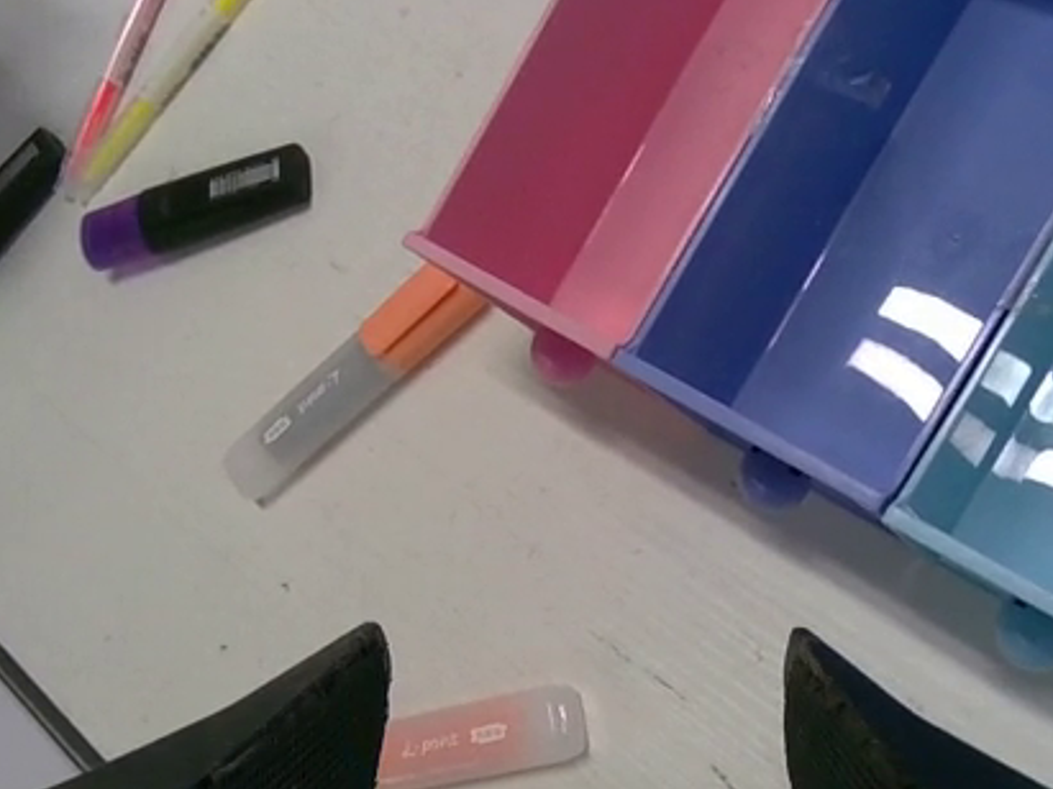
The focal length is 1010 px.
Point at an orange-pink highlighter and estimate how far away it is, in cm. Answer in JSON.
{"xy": [490, 739], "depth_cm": 30.9}
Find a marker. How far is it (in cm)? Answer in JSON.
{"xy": [14, 195], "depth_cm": 43.9}
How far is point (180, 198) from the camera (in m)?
0.392
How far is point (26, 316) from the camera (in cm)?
44.1
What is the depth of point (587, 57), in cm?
28.7
